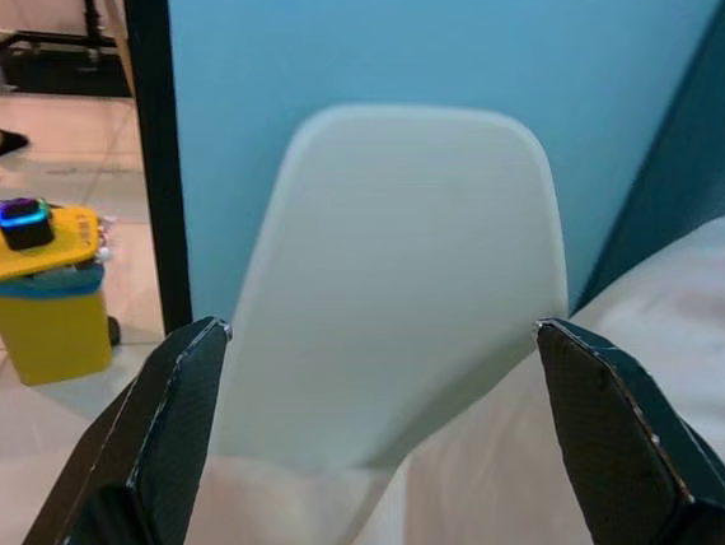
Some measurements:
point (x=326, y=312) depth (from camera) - 45 cm.
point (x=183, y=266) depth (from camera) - 47 cm.
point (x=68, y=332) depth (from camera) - 102 cm.
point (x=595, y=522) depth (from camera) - 9 cm.
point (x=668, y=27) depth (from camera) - 43 cm.
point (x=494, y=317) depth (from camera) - 51 cm.
